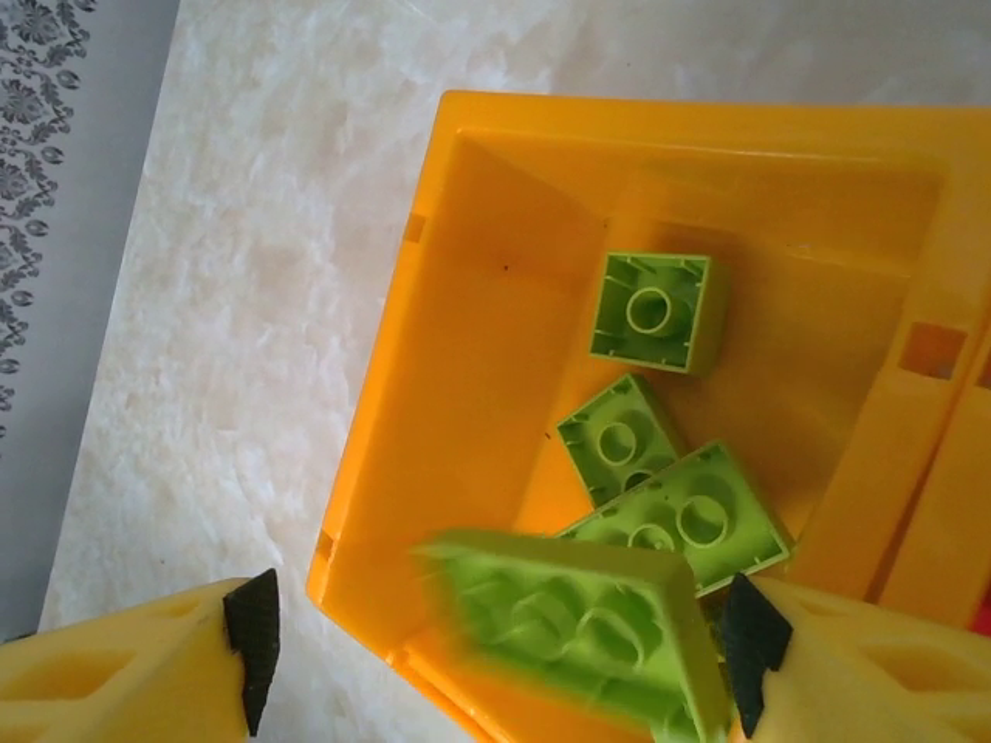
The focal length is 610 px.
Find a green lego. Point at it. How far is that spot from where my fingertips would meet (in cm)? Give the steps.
Where the fingertips would meet: at (499, 608), depth ≈ 9.3 cm
Green lego: at (661, 302), depth ≈ 17.3 cm
Ahead = object depth − fingertip depth = 17.3 − 9.3 = 8.0 cm
Right of the fingertips ≈ 4.7 cm
Down from the fingertips ≈ -5.7 cm
Distance = √(ahead² + right² + down²) = √(8.0² + 4.7² + (-5.7)²) = 10.9 cm
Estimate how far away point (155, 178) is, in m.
0.452
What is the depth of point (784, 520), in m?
0.164
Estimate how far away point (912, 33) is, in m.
0.158
